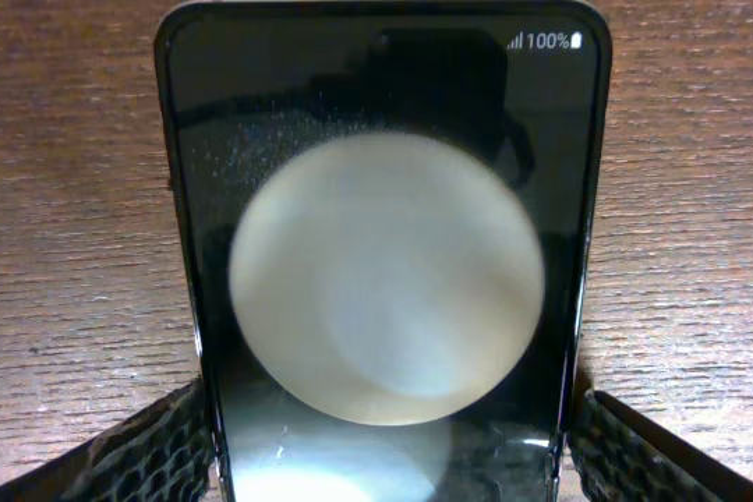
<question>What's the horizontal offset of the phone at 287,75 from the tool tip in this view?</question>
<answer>From here, 0.018 m to the left.</answer>
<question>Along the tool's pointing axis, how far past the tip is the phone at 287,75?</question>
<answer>0.009 m from the fingertips.</answer>
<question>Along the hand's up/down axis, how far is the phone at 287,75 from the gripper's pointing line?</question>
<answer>Looks like 0.065 m up.</answer>
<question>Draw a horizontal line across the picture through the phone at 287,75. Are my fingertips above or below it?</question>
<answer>The fingertips appear below the phone at 287,75 in the picture.</answer>
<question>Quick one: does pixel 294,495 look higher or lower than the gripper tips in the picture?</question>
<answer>In the picture, pixel 294,495 appears lower than the gripper tips.</answer>
